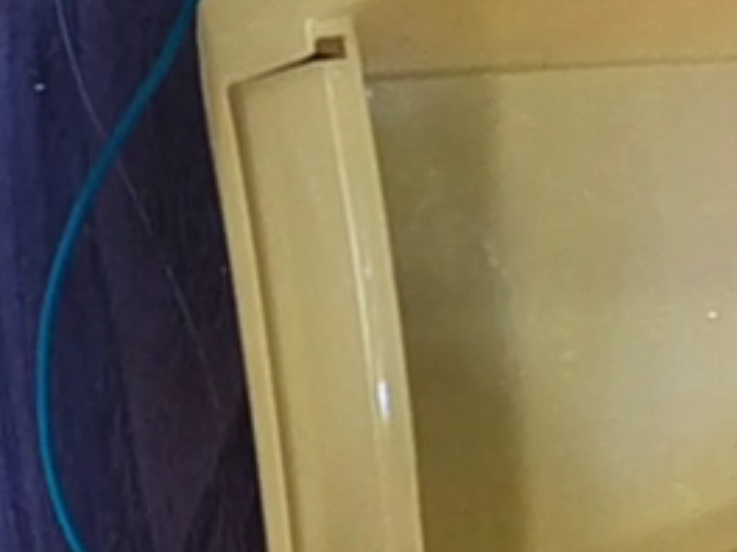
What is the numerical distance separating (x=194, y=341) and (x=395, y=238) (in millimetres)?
39

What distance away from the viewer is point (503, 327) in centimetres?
16.7

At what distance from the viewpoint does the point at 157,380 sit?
16.2cm

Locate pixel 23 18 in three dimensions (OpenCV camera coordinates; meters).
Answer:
(-0.061, -0.045, 0.156)

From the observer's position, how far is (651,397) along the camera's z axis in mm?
172

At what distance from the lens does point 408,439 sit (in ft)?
0.40

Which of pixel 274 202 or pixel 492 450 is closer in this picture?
pixel 274 202

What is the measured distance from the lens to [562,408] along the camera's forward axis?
169mm

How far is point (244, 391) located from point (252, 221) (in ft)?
0.14

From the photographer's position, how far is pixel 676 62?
0.556 feet

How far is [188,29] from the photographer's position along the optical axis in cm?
16.1

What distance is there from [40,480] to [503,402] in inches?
3.30

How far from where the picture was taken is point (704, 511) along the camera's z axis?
0.17 metres

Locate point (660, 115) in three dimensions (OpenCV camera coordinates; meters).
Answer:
(0.055, -0.030, 0.170)

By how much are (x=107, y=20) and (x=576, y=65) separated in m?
0.08

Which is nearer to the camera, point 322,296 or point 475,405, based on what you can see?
point 322,296

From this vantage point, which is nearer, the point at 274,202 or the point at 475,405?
the point at 274,202

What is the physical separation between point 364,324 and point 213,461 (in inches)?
2.21

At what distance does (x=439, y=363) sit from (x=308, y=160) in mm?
56

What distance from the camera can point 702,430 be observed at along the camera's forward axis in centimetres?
17.4

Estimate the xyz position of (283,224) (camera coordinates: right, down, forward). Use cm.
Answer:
(-1.1, -0.7, 12.7)
